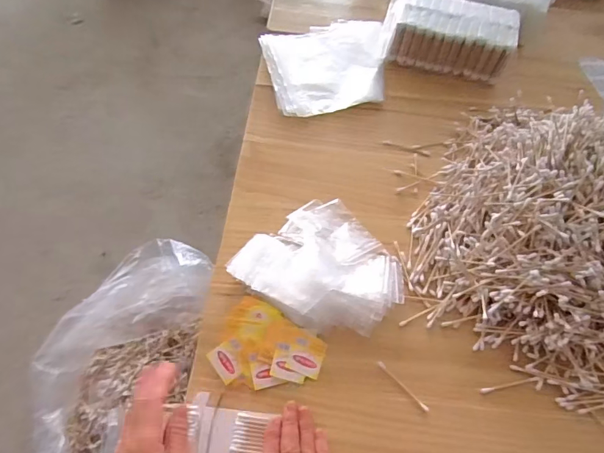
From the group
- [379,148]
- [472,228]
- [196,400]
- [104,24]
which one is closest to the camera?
[196,400]

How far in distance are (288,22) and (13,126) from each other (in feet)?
2.840

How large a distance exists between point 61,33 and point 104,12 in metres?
0.169

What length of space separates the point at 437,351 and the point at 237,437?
0.756 ft

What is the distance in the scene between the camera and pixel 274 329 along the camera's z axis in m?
0.476

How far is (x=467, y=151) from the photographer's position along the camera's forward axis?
1.976 ft

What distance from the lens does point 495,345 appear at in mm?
480

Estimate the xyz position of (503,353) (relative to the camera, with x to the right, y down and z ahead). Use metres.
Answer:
(0.221, 0.139, 0.476)

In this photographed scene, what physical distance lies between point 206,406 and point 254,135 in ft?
1.208

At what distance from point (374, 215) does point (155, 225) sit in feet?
2.193

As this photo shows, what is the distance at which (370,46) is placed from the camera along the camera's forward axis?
0.722 meters

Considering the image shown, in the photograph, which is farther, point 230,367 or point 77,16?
point 77,16

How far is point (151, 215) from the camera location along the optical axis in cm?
105.9

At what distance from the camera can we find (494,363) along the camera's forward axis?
47.3 centimetres

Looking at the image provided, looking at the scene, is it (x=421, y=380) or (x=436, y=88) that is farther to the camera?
(x=436, y=88)

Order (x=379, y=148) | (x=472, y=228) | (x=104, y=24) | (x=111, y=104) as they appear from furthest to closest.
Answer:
(x=104, y=24) → (x=111, y=104) → (x=379, y=148) → (x=472, y=228)

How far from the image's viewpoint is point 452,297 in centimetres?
50.4

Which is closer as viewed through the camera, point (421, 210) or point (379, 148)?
point (421, 210)

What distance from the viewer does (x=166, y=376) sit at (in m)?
0.396

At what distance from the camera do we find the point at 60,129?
1.191 metres

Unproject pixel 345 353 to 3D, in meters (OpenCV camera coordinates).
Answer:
(0.048, 0.140, 0.477)

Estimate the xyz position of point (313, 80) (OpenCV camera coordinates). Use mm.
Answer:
(19, -231, 689)

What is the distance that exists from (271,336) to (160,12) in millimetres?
1379
